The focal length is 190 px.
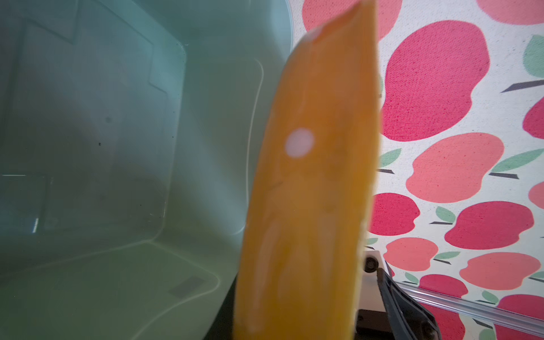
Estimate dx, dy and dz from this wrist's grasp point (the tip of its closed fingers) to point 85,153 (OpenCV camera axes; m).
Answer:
(-0.209, -0.065, 0.124)

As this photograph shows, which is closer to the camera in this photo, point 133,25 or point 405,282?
point 133,25

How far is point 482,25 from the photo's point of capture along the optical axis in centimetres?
24.6

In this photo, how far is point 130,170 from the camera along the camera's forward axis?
0.867 feet

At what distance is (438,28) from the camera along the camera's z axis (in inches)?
10.21

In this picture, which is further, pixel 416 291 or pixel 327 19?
pixel 416 291

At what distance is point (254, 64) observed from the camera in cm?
28.6

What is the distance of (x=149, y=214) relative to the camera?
0.967 ft

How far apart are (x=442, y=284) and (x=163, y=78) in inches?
38.12

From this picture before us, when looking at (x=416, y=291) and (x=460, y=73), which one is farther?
(x=416, y=291)

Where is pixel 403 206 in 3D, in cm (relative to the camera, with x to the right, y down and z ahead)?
(35.4, 9.8, 49.7)

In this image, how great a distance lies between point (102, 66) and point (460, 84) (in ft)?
1.646

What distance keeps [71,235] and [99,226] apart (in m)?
0.026

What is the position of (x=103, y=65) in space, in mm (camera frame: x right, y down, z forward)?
(-197, -114, 228)

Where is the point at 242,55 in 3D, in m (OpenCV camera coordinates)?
(-0.038, -0.160, 0.292)

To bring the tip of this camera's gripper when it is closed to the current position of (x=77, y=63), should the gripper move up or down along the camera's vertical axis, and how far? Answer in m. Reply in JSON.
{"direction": "up", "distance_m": 0.156}

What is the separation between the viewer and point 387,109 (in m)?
0.352

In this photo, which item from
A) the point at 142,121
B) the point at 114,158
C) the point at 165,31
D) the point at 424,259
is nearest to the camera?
the point at 114,158

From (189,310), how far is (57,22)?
11.58 inches

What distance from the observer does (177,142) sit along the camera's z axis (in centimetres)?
32.9

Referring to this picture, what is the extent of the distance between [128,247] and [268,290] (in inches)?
11.37

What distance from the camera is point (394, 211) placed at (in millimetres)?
516

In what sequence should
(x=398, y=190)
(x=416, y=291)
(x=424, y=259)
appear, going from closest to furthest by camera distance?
(x=398, y=190) → (x=424, y=259) → (x=416, y=291)

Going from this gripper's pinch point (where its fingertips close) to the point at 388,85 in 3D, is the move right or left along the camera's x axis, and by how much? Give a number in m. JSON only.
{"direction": "right", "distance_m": 0.207}

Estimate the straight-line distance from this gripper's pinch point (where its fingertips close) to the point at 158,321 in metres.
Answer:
0.126

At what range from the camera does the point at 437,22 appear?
0.841 feet

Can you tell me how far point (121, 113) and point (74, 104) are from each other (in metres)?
0.048
